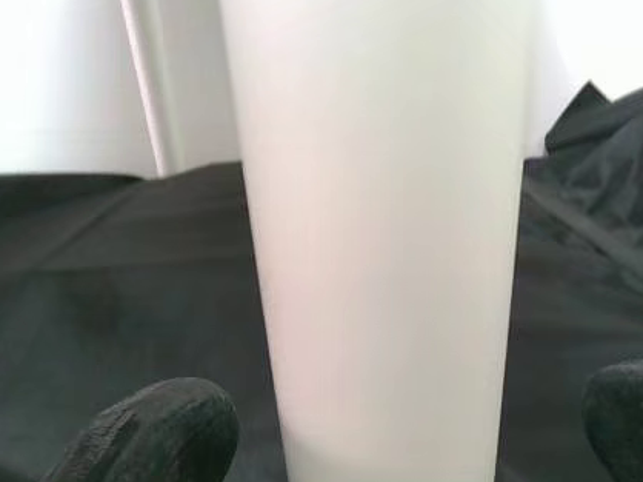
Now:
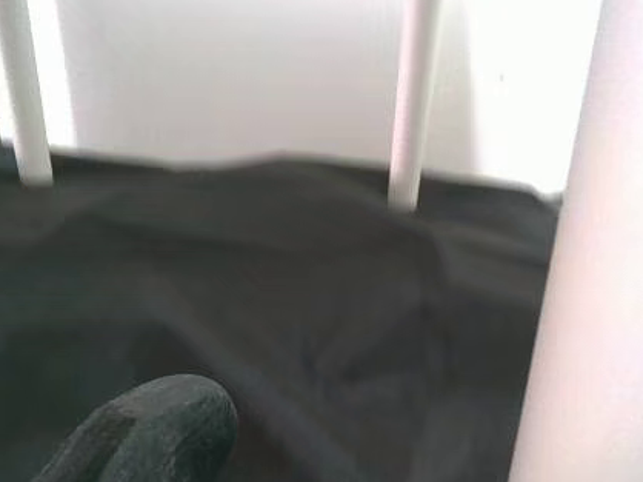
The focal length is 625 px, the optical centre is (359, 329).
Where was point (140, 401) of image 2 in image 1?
on the gripper
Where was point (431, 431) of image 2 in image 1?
hidden
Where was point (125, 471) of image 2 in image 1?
on the gripper
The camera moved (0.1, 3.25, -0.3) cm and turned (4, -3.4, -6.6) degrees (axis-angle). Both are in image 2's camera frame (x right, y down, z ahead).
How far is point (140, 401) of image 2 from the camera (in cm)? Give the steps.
In image 1: it moves with the camera, so can't triangulate
Estimated depth ≈ 8.3 cm
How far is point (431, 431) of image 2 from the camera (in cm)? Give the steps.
In image 1: hidden, so can't triangulate
Estimated depth ≈ 20.7 cm
